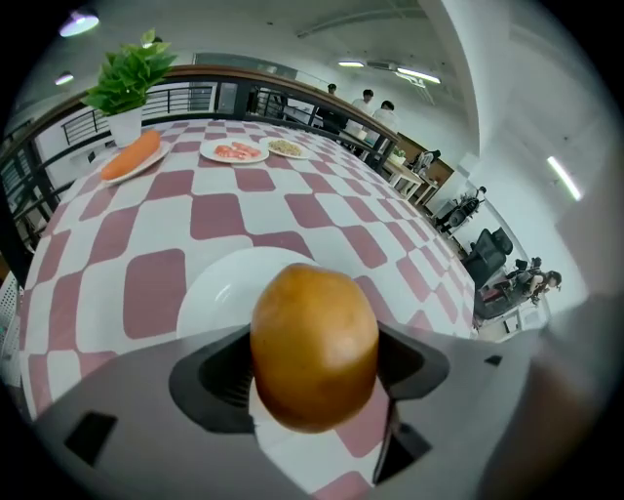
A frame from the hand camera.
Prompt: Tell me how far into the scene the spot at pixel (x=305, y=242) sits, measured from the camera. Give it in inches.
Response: Close to 7.6 in.

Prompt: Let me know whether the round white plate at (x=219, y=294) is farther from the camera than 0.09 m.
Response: yes

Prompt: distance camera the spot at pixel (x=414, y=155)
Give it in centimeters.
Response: Roughly 352.8 cm.

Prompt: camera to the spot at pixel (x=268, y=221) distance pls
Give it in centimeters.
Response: The depth is 19.4 cm.

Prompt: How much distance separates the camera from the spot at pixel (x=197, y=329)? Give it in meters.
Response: The depth is 0.090 m.

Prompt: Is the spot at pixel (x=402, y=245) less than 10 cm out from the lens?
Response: no

